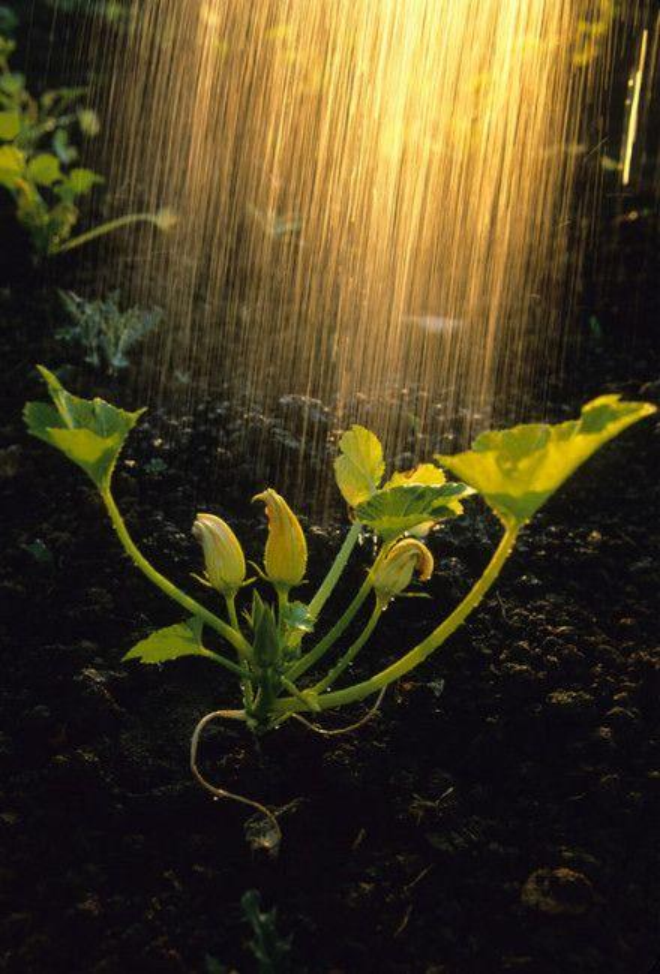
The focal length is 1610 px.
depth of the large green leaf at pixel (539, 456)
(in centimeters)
90.3cm

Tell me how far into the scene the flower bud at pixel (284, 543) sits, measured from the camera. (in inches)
39.6in

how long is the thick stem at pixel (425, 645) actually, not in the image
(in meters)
0.183m

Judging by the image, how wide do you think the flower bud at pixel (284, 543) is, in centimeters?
2.4cm

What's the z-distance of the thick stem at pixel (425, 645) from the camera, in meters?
0.980m

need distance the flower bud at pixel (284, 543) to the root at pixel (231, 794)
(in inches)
6.2in

